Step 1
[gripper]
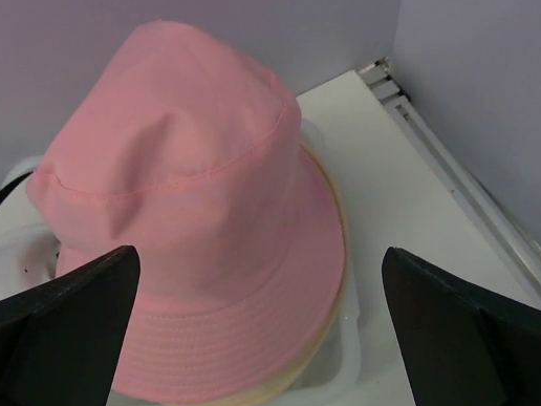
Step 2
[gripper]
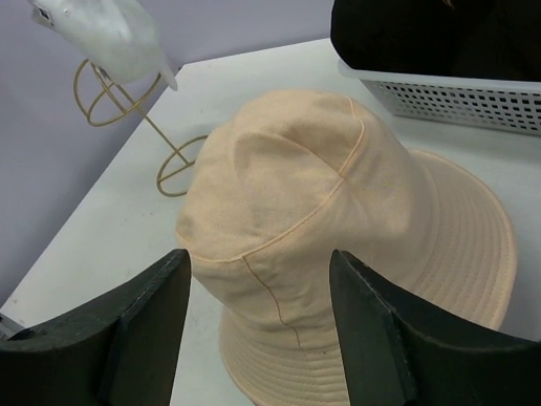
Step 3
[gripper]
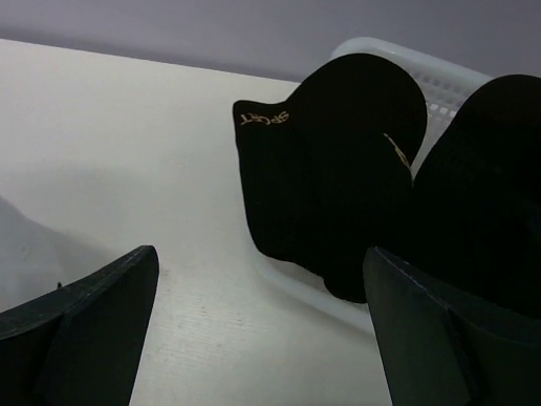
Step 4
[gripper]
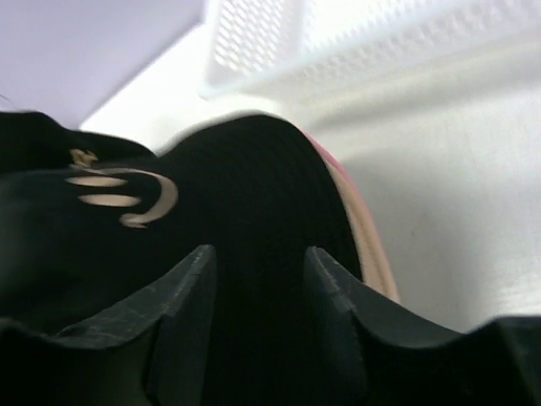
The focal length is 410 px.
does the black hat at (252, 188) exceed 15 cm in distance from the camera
Yes
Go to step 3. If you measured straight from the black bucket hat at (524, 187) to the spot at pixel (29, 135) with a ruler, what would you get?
50.6 cm
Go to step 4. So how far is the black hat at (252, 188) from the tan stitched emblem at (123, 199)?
6.7 cm
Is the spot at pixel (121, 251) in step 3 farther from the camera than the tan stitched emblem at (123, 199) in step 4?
Yes
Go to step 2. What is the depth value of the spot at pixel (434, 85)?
43.8 cm
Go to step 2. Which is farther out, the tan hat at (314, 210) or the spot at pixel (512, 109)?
The spot at pixel (512, 109)
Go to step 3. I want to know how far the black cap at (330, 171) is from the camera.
30.7 cm
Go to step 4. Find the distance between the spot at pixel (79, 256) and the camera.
16.7 cm
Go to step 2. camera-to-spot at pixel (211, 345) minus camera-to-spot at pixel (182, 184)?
-23.4 cm
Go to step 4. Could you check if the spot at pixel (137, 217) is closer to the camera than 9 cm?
No
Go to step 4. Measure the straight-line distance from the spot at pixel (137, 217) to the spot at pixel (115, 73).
66.8 cm
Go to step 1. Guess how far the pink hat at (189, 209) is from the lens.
20.9 cm
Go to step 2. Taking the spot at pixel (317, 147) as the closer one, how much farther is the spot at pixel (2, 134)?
52.1 cm
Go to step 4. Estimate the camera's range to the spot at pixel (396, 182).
33.4 cm
